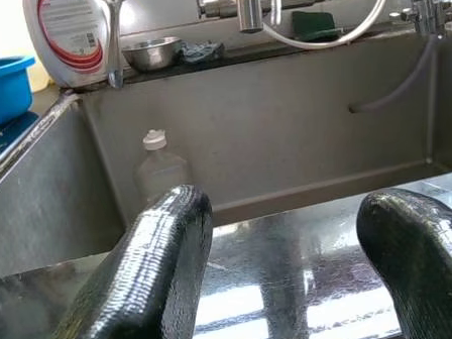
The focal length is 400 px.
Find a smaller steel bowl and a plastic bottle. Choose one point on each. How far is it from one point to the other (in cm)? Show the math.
Smaller steel bowl: pixel (146, 55), depth ≈ 53.4 cm
Plastic bottle: pixel (162, 171), depth ≈ 52.8 cm
Gap across the image ≈ 15.5 cm
Depth gap = 53.4 - 52.8 = 0.6 cm
Straight-line distance = sqrt(gap across the image^2 + depth gap^2) = sqrt(15.5^2 + 0.6^2) = 15.5 cm
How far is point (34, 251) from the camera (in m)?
0.316
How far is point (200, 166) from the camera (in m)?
0.616
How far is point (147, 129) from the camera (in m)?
0.575
